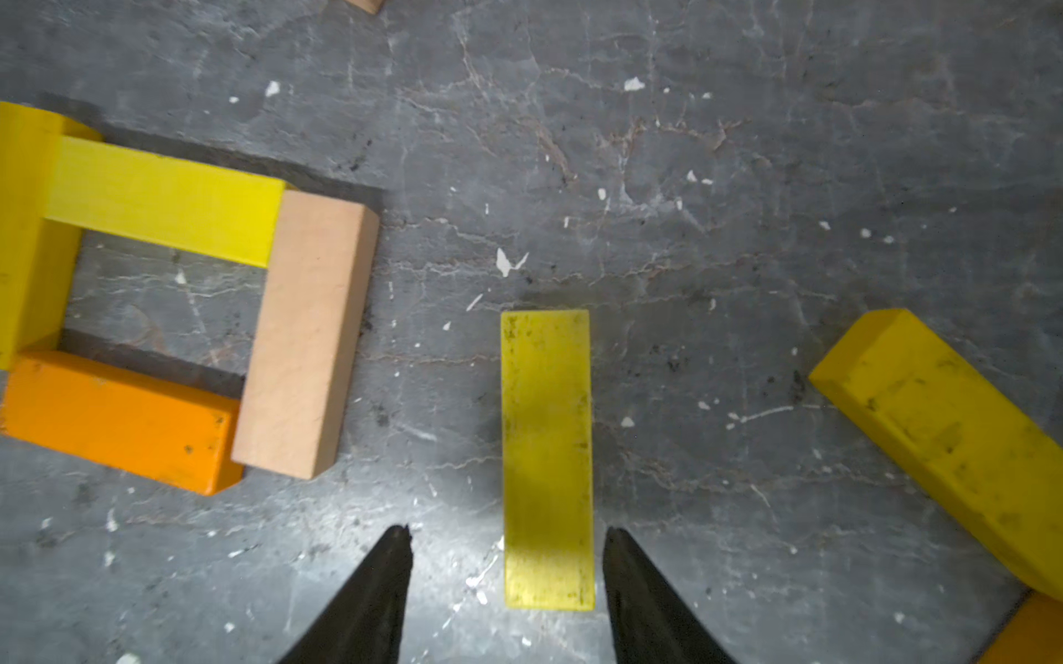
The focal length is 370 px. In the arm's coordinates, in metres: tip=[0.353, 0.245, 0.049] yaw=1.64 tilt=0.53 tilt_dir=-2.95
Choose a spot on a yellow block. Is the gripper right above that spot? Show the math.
Yellow block: at (548, 487)
Going straight down, the gripper lands at: (520, 505)
Gap right in the picture ≈ 0.009 m
Gap up in the picture ≈ 0.005 m
Picture right, in the arm's axes = (cos(yaw), sin(yaw)) = (cos(1.64), sin(1.64)) = (-0.069, 0.998)
Picture up, in the arm's axes = (-sin(yaw), cos(yaw)) = (-0.998, -0.069)
Move = gap right × picture right + gap up × picture up = 0.009 × (-0.069, 0.998) + 0.005 × (-0.998, -0.069) = (-0.006, 0.009) m
Goal = tip + move = (0.353, 0.245) + (-0.006, 0.009) = (0.347, 0.254) m
Length of the move = √((-0.006)² + 0.009²) = 0.011 m
Lined up (within 0.02 m)? 0.011 < 0.02, so yes
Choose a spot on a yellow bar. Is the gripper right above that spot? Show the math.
Yellow bar: at (179, 203)
Going straight down, the gripper lands at: (520, 505)
Gap right in the picture ≈ -0.121 m
Gap up in the picture ≈ 0.095 m
Picture right, in the arm's axes = (cos(yaw), sin(yaw)) = (cos(1.64), sin(1.64)) = (-0.069, 0.998)
Picture up, in the arm's axes = (-sin(yaw), cos(yaw)) = (-0.998, -0.069)
Move = gap right × picture right + gap up × picture up = -0.121 × (-0.069, 0.998) + 0.095 × (-0.998, -0.069) = (-0.086, -0.127) m
Goal = tip + move = (0.353, 0.245) + (-0.086, -0.127) = (0.267, 0.118) m
Length of the move = √((-0.086)² + (-0.127)²) = 0.153 m
Lined up (within 0.02 m)? 0.153 ≥ 0.02, so no
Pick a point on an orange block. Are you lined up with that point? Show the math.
Orange block: at (153, 427)
Going straight down, the gripper lands at: (520, 505)
Gap right in the picture ≈ -0.129 m
Gap up in the picture ≈ 0.021 m
Picture right, in the arm's axes = (cos(yaw), sin(yaw)) = (cos(1.64), sin(1.64)) = (-0.069, 0.998)
Picture up, in the arm's axes = (-sin(yaw), cos(yaw)) = (-0.998, -0.069)
Move = gap right × picture right + gap up × picture up = -0.129 × (-0.069, 0.998) + 0.021 × (-0.998, -0.069) = (-0.012, -0.130) m
Goal = tip + move = (0.353, 0.245) + (-0.012, -0.130) = (0.341, 0.115) m
Length of the move = √((-0.012)² + (-0.130)²) = 0.131 m
Lined up (within 0.02 m)? 0.131 ≥ 0.02, so no
